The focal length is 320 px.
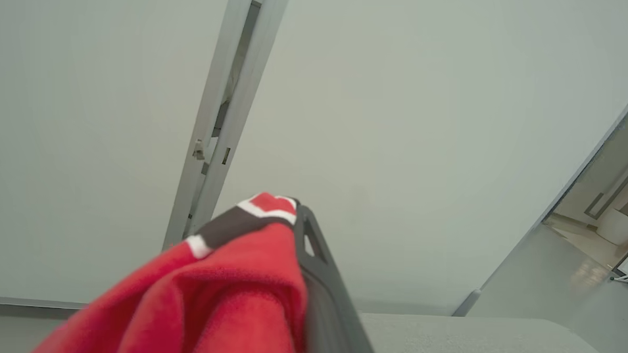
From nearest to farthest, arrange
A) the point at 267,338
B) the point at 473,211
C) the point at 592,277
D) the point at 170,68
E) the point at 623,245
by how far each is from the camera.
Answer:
the point at 267,338 < the point at 170,68 < the point at 473,211 < the point at 592,277 < the point at 623,245

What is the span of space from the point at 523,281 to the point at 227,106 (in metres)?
2.349

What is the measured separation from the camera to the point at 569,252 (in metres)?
3.319

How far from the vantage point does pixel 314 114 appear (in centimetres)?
63.2

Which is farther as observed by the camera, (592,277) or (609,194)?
(609,194)

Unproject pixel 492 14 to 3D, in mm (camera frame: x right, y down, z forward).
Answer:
(334, -306, 651)

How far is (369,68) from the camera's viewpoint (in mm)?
625

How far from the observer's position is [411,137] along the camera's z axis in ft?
2.425

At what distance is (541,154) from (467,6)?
0.498 meters

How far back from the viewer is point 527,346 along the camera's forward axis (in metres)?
0.670

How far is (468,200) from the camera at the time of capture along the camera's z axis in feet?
2.980

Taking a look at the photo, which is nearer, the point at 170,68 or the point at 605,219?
the point at 170,68

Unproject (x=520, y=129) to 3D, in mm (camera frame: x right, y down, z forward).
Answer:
(498, -113, 842)

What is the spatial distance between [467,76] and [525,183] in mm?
429

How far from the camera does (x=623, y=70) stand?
2.836 ft

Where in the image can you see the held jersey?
[199, 346]

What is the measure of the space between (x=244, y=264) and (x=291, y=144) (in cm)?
58.5

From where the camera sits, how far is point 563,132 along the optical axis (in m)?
0.902
